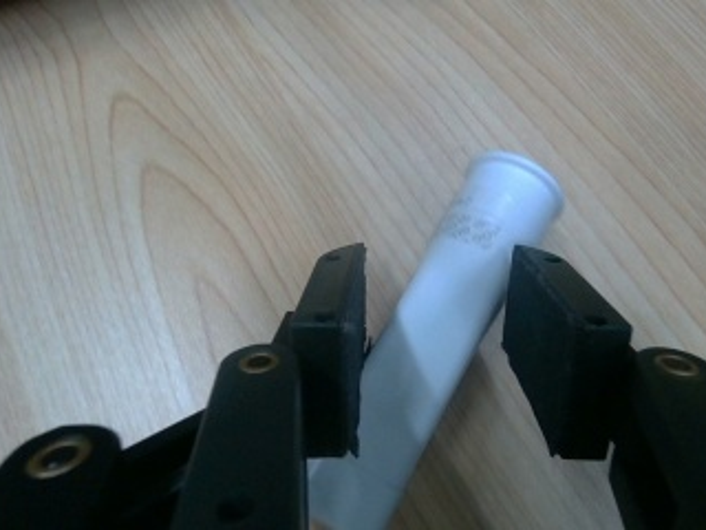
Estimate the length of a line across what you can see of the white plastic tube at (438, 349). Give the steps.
True size ≈ 1.7 cm
Edge pixels: (388, 322), (466, 364)
Size in the image = √((466 − 388)² + (364 − 322)²) = 89 px
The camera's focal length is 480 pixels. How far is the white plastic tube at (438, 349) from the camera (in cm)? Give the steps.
Distance = focal length × true size ÷ size in the image = 480 × 1.7 ÷ 89 = 9.2 cm
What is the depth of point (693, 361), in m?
0.07
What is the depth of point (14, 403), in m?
0.11
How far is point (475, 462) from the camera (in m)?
0.11
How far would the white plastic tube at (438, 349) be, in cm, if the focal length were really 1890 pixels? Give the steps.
Distance = focal length × true size ÷ size in the image = 1890 × 1.7 ÷ 89 = 36.1 cm
